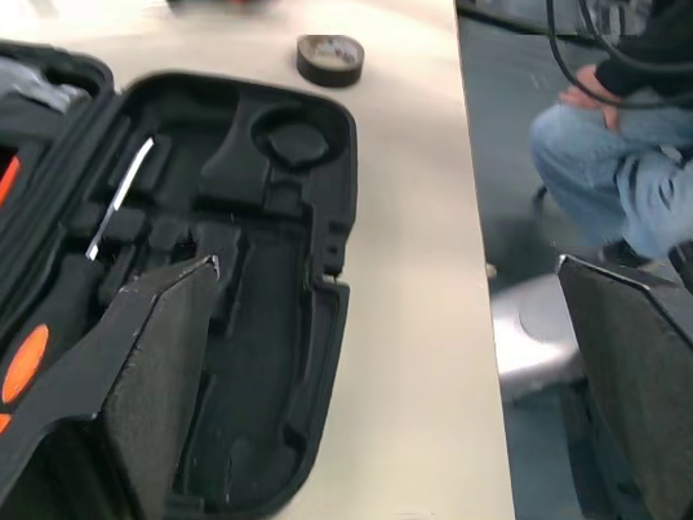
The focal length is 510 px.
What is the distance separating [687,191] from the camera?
87.3 centimetres

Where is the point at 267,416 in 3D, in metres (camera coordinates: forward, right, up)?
(0.210, -0.032, -0.064)

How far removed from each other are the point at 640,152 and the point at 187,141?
38.25 inches

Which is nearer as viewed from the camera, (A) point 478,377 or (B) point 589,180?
(A) point 478,377

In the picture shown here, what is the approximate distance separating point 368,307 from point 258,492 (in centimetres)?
10.7

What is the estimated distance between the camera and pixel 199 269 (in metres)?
0.093

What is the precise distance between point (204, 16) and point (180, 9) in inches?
0.83

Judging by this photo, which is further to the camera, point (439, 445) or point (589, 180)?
point (589, 180)

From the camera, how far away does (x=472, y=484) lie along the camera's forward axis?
0.220 metres

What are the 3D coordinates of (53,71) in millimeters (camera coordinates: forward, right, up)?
(313, -182, 117)

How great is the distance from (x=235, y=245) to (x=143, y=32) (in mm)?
244

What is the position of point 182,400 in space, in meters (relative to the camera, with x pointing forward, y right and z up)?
(0.084, -0.027, -0.023)

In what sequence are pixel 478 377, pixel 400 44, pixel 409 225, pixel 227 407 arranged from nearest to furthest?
pixel 227 407 < pixel 478 377 < pixel 409 225 < pixel 400 44

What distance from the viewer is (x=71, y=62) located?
0.314 meters

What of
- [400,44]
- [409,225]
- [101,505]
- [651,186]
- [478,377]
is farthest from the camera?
[651,186]

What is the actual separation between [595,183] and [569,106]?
0.563 ft

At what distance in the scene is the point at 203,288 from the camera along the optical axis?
0.095 metres

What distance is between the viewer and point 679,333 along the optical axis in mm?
68

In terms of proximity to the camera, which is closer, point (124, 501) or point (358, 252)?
point (124, 501)

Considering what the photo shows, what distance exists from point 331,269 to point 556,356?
0.257 meters

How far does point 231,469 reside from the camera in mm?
196

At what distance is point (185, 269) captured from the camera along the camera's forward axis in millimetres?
89

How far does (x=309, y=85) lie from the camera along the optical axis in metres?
0.378
